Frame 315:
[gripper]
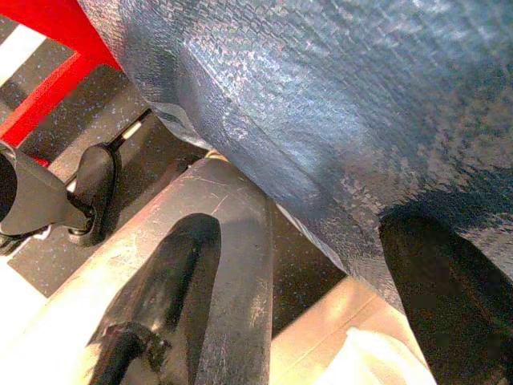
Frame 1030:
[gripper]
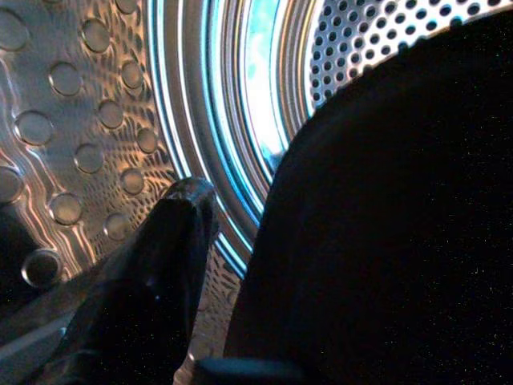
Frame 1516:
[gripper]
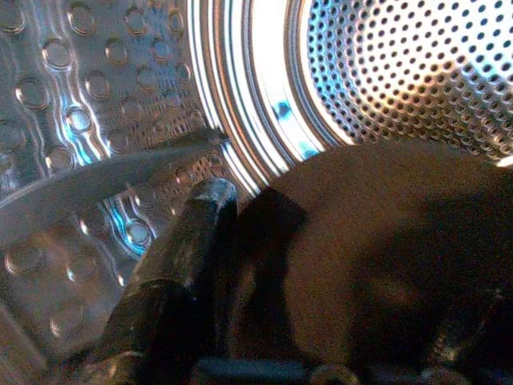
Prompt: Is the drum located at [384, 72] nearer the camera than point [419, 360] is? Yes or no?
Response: No

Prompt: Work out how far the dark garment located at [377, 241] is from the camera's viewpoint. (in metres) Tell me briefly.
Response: Close to 0.08 m.

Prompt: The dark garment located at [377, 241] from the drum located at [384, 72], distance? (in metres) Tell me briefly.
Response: Just about 0.40 m.

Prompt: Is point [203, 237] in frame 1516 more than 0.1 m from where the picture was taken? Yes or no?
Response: No

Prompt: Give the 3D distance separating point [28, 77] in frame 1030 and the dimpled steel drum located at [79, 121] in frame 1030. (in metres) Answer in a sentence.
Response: I'd say 0.05 m.

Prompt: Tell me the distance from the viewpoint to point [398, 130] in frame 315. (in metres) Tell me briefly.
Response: Roughly 0.07 m.

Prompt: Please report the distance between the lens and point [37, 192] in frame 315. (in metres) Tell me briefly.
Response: Estimated at 0.38 m.

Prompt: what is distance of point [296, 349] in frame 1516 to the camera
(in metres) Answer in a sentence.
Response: The depth is 0.07 m.

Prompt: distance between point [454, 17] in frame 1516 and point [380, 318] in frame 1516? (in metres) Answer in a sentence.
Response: That's roughly 0.41 m.

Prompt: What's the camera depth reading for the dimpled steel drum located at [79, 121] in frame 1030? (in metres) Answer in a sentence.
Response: Its depth is about 0.27 m.

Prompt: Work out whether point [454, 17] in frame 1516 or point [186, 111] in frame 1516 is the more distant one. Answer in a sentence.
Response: Point [186, 111] in frame 1516 is the farther one.

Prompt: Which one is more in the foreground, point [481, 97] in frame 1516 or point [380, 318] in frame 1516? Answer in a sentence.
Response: Point [380, 318] in frame 1516 is nearer.

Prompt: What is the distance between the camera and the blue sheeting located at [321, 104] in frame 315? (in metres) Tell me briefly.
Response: About 0.08 m.

